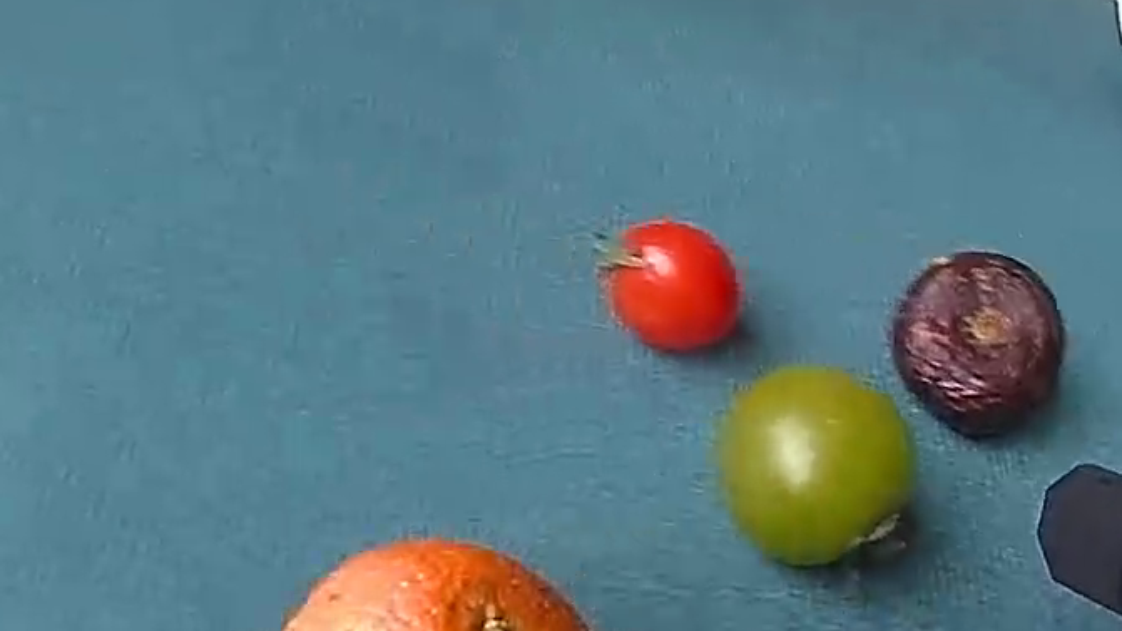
Prompt: Which direction, right or left, would a robot push the red tomato near (673, 283) to get it to the dark purple fruit near (977, 340)?
Response: right

Prompt: Quick check: is the red tomato near (673, 283) too wide for fingers that open to 0.01 metres?
Response: Yes

Prompt: Which direction on screen, down or up, brings the green tomato near (813, 462) to the red tomato near (673, 283)?
Response: up

Prompt: Work out the camera-relative left/right, up/down and forward/back move that takes the green tomato near (813, 462) to the spot where the dark purple fruit near (977, 340) is. (in meters) No need to be exact. Use signs: + is right and down and forward.
Response: (+0.05, -0.02, +0.04)

